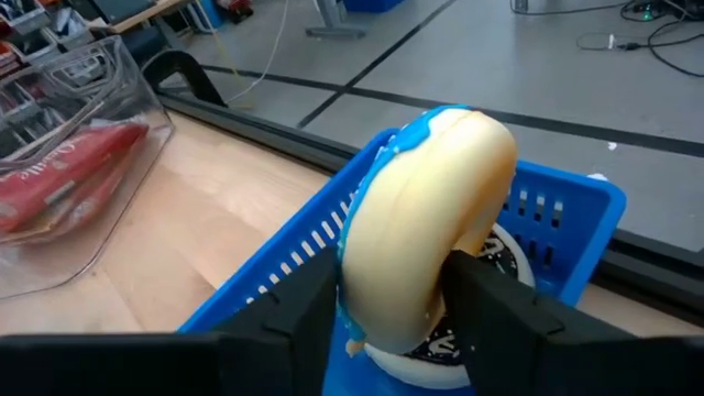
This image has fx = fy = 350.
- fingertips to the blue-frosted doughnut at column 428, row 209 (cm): 2.9
